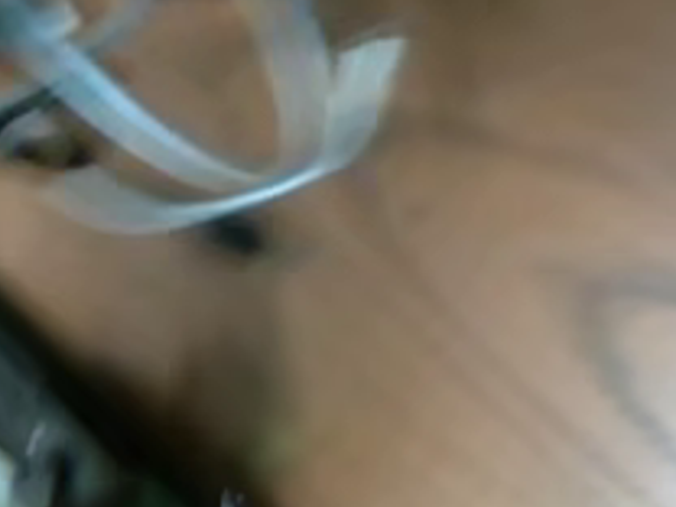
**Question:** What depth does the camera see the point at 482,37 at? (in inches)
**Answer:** 13.2 in

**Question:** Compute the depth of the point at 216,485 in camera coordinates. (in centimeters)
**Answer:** 47.3 cm

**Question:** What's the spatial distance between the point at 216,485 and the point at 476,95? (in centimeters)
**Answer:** 22.1 cm

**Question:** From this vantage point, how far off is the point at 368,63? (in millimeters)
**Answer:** 375 mm

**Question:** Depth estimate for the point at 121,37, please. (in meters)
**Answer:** 0.489 m

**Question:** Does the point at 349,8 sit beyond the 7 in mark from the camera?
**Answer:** yes

